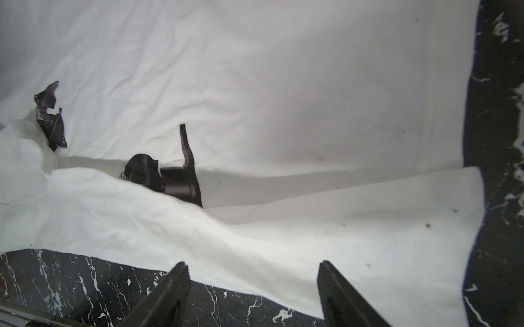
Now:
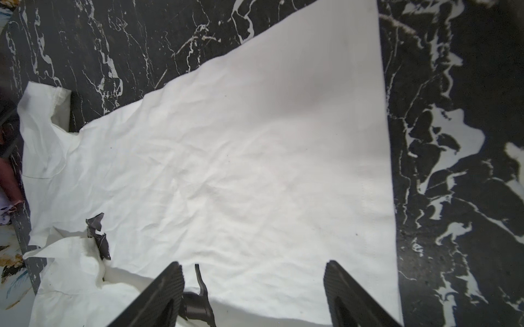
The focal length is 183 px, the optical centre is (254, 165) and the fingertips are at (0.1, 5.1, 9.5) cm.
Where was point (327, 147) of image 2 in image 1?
out of view
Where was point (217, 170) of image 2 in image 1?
out of view
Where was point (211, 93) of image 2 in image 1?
out of view
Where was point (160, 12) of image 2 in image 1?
out of view
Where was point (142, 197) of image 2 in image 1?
[112, 41]
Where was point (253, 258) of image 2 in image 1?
[262, 95]
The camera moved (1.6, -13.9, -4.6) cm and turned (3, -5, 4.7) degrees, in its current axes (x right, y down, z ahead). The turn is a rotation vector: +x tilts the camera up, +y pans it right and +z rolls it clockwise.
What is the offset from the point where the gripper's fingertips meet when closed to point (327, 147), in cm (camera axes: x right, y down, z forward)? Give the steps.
Match in image 1: out of view, so can't triangulate
Depth by eye ≈ 15.3 cm
Right of the camera = (x - centre x) × depth / focal length = (327 - 254) × 15.3 / 183 = 6.1 cm
Down from the camera = (y - centre y) × depth / focal length = (147 - 165) × 15.3 / 183 = -1.5 cm
From the fingertips = (right, down, depth) - fingertips = (6.1, -1.5, 15.3) - (0.1, 5.1, 9.5) = (6.0, -6.6, 5.8) cm
Between the fingers? no
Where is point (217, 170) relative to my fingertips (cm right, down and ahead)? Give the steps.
Match in image 1: out of view, so can't triangulate
Depth by eye ≈ 19.9 cm
Right of the camera = (x - centre x) × depth / focal length = (217 - 254) × 19.9 / 183 = -4.0 cm
Down from the camera = (y - centre y) × depth / focal length = (170 - 165) × 19.9 / 183 = 0.5 cm
From the fingertips = (right, down, depth) - fingertips = (-4.0, 0.5, 19.9) - (0.1, 5.1, 9.5) = (-4.1, -4.6, 10.4) cm
Between the fingers? no
